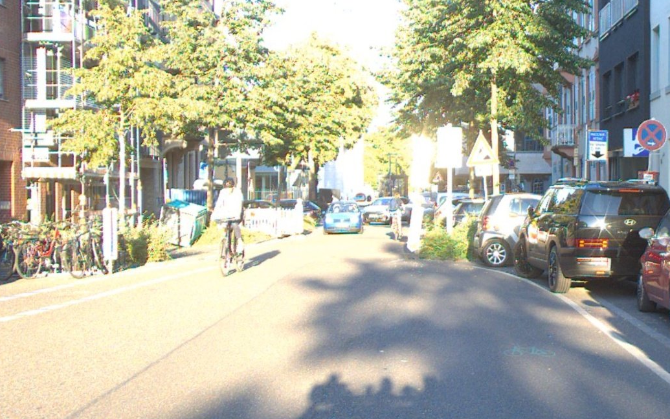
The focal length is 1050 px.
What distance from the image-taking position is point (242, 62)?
35.6m

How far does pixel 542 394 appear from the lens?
8.09 metres

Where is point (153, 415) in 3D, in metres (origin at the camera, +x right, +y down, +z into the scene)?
(-1.28, 1.39, 7.65)

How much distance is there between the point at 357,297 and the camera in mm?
15718

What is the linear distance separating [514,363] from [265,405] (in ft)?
8.85

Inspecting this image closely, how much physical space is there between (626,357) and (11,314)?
9165mm

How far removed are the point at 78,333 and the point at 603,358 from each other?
619 centimetres

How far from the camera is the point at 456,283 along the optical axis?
18.0 meters

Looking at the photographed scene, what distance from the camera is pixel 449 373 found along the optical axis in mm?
9079

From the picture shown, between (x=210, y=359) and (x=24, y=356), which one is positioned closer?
(x=210, y=359)

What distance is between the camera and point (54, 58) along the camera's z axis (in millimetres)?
35037

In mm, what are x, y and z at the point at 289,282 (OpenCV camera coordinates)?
(-801, 1224, 18807)

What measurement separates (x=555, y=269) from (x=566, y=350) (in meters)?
6.17

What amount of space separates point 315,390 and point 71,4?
30615 millimetres

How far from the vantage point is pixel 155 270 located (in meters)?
23.7

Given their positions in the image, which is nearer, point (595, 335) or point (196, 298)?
point (595, 335)

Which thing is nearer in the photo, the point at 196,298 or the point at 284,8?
the point at 196,298

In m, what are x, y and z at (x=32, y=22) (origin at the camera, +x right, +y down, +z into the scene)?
(-9.42, -5.61, 34.11)

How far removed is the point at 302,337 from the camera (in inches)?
456

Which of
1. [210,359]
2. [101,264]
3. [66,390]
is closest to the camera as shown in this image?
[66,390]

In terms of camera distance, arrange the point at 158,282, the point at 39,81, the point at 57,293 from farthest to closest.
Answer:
the point at 39,81 > the point at 158,282 > the point at 57,293

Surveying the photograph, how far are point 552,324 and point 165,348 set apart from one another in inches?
179

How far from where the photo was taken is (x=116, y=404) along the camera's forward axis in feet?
26.2
